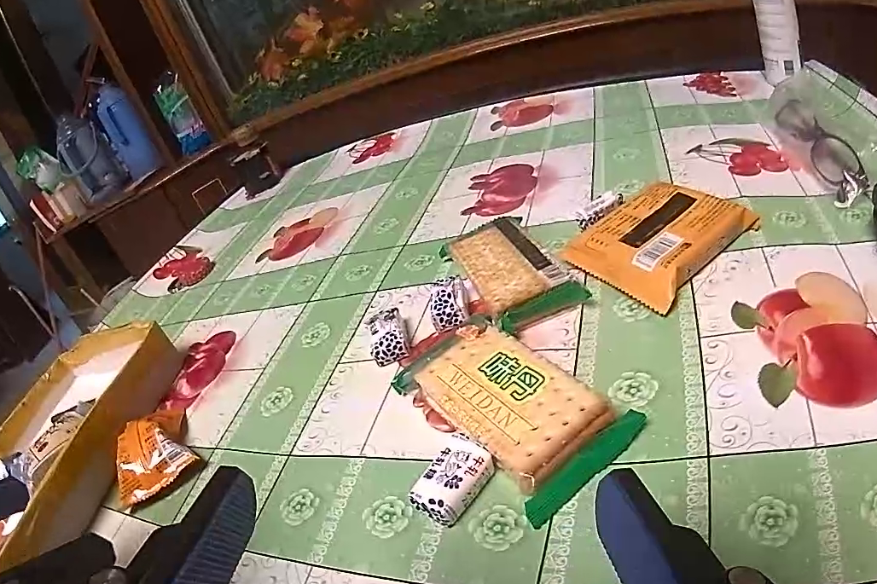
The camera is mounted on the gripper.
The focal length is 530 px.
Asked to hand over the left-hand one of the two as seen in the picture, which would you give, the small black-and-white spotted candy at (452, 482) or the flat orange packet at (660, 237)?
The small black-and-white spotted candy
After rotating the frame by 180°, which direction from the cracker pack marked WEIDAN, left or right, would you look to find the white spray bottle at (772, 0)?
Left
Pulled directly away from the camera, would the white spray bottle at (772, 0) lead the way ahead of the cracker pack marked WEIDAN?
Yes
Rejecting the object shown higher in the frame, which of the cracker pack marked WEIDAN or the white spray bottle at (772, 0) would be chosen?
The cracker pack marked WEIDAN
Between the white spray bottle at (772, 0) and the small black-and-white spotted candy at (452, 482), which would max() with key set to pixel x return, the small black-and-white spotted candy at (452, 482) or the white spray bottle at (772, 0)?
The white spray bottle
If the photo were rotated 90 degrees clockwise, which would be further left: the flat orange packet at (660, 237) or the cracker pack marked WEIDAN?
The cracker pack marked WEIDAN
